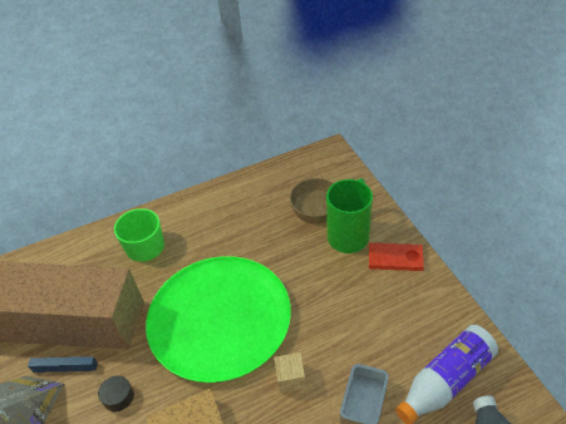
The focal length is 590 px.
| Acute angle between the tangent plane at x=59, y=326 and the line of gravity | 0° |
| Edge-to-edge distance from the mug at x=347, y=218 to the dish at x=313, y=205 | 0.3 inches |
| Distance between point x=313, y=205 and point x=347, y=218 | 6.1 inches |
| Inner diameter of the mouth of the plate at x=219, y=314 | 8.6 inches |
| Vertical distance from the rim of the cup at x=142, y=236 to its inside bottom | 2.0 inches |
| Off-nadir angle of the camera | 41° |
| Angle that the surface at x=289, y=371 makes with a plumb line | 89° |
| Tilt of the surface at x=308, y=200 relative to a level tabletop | 1° |
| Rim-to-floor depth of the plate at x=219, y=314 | 0.6 inches |
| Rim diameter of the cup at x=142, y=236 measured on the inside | 2.7 inches |
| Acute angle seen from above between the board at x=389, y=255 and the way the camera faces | 80° |
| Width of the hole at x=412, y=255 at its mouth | 0.9 inches |
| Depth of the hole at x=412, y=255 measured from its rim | 0.4 inches |
